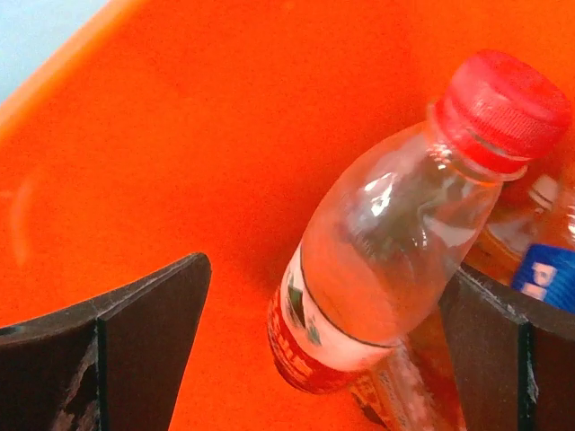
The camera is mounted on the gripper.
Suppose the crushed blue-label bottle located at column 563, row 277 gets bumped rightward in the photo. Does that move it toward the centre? No.
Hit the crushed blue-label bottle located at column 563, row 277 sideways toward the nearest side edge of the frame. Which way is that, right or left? Right.
